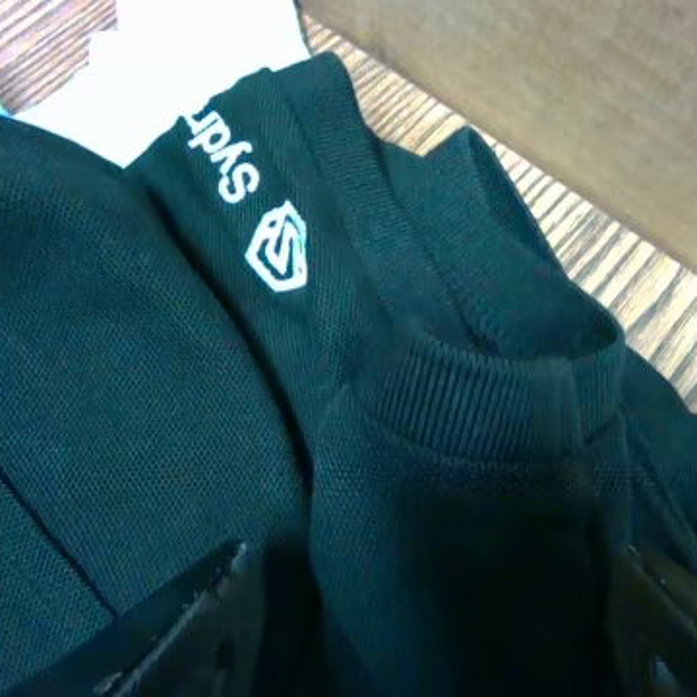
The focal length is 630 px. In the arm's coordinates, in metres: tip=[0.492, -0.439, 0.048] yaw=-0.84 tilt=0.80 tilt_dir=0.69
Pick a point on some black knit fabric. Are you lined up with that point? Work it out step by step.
Black knit fabric: at (105, 407)
Where the gripper would land if lowered vertically: (432, 576)
Error right in the picture ≈ -0.059 m
Error up in the picture ≈ 0.029 m
Picture right, in the arm's axes = (cos(yaw), sin(yaw)) = (cos(-0.84), sin(-0.84)) = (0.667, -0.745)
Picture up, in the arm's axes = (-sin(yaw), cos(yaw)) = (0.745, 0.667)
Move = error right * picture right + error up * picture up = -0.059 * (0.667, -0.745) + 0.029 * (0.745, 0.667) = (-0.018, 0.063) m
New position = tip + move = (0.492, -0.439) + (-0.018, 0.063) = (0.474, -0.376) m
Distance to move = sqrt((-0.018)^2 + 0.063^2) = 0.066 m
Lined up (within 0.02 m)? 0.066 >= 0.02, so no
